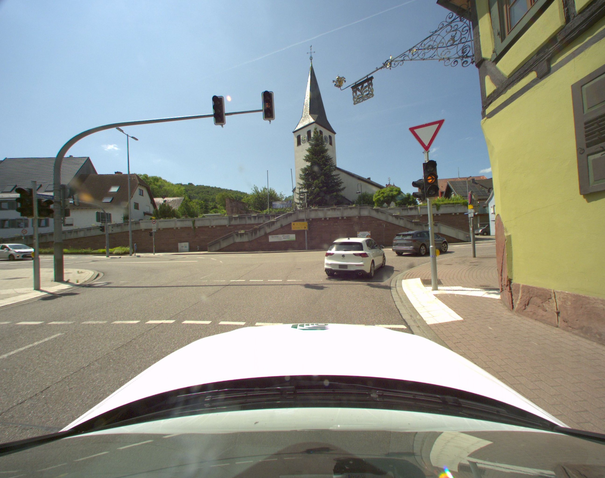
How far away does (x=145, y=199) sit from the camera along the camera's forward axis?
42.9 meters

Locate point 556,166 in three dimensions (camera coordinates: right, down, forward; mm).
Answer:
(3408, -949, 3085)

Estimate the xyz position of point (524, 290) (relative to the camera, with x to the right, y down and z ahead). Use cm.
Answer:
(345, 82, 359)

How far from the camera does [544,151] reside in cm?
324

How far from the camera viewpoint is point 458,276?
718cm

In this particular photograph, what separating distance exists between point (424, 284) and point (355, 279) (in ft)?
7.06

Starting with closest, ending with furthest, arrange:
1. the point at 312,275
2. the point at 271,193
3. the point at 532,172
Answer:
the point at 532,172 → the point at 312,275 → the point at 271,193

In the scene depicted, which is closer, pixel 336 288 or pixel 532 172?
pixel 532 172

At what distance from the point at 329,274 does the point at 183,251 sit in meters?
30.5

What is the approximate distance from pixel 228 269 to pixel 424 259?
34.0ft

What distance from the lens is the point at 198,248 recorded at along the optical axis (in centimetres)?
3223

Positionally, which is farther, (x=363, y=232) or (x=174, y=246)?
(x=174, y=246)

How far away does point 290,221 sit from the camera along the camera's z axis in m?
29.3

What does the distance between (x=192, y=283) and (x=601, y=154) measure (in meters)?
9.28

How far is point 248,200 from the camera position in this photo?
170 ft

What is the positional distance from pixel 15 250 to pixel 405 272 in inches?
1249

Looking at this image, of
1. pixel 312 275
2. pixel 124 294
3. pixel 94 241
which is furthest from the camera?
pixel 94 241

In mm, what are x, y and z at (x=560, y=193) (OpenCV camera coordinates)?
(3446, -596, 3075)

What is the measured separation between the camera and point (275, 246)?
2982 centimetres

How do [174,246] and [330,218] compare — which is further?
[174,246]

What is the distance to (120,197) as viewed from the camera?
3760cm

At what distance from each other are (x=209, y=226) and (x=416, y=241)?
28.2m

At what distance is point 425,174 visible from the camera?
18.7 ft
